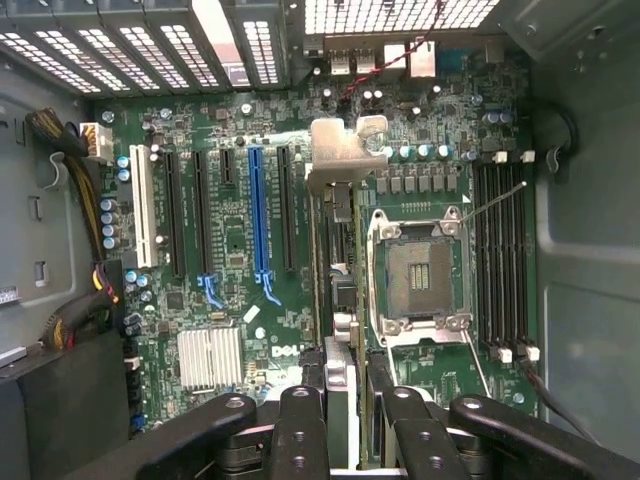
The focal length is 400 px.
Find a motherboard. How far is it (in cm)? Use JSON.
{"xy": [245, 259], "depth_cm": 29.0}
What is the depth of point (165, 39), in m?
0.202
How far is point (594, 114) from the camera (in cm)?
23.5
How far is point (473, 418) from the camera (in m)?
0.095
